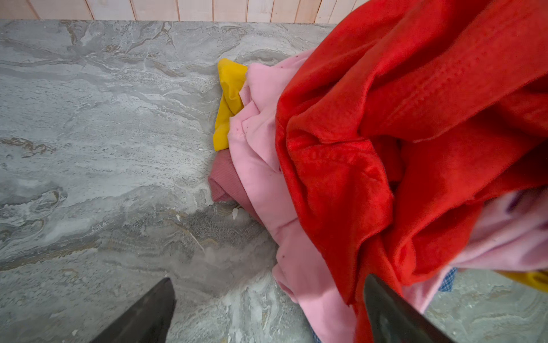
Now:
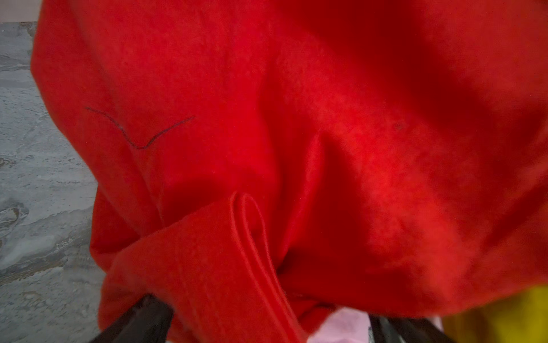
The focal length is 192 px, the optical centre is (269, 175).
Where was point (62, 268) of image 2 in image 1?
[96, 250]
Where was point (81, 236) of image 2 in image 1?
[114, 221]
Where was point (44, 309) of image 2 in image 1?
[81, 286]
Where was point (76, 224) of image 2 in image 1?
[109, 209]
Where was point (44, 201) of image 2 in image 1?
[81, 187]
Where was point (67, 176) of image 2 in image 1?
[101, 165]
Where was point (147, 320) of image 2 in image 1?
on the gripper
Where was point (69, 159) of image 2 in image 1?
[104, 148]
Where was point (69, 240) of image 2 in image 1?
[103, 224]
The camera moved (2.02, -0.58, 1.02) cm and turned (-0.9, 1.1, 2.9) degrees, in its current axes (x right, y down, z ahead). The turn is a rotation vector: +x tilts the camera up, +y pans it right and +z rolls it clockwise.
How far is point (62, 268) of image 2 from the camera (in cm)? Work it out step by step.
Match in image 1: (96, 250)
Lens distortion: small, but non-square pixels can throw off triangulation
Depth by eye ≈ 17.0 cm
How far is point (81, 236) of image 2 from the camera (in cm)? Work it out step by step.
Match in image 1: (114, 221)
Lens distortion: small
Without the rotation = (114, 221) rotated by (0.9, -1.1, -2.9) degrees = (111, 226)
Parallax in x = 111 − 81 = 30 px
Pixels from centre = 111 − 269 = -158 px
Depth = (focal length × move right − pixels from centre × move ahead) / parallax = (192 × 2.02 − (-158) × 1.02) / 30 = (387.84 − (-161.16)) / 30 = 549 / 30 = 18.3 cm
